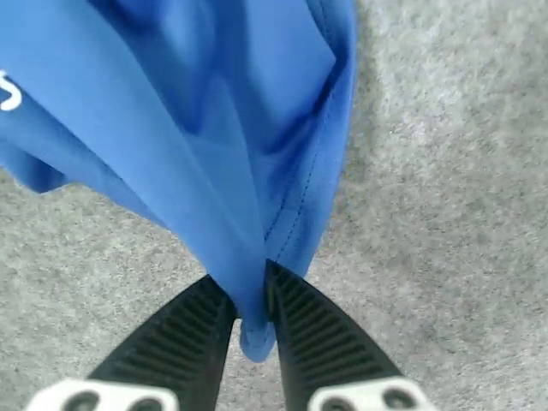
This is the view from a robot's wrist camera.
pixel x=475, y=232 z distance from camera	18 cm
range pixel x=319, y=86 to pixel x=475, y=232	10 cm
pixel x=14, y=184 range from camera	17 cm
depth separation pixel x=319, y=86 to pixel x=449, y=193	3 cm
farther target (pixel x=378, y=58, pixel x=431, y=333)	Pixel x=431, y=333
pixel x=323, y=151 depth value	15 cm
